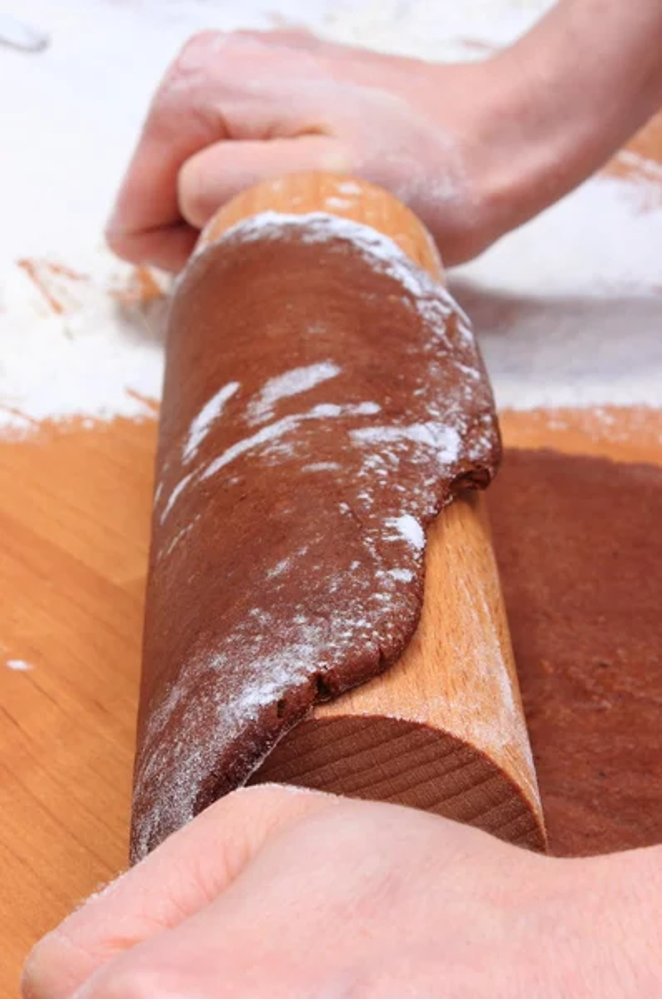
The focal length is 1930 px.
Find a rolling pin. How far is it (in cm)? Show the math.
Position in the image: (448, 655)
Opposite edges: (338, 180), (443, 815)
Size in the image = √((443 - 338)² + (815 - 180)²) = 644 px
Real size ≈ 15.0 cm
Distance from the camera = focal length · real size / size in the image = 1930 · 15.0 / 644 = 45.0 cm
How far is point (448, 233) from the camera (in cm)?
67.3
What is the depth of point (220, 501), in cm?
49.1
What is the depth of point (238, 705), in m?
0.440
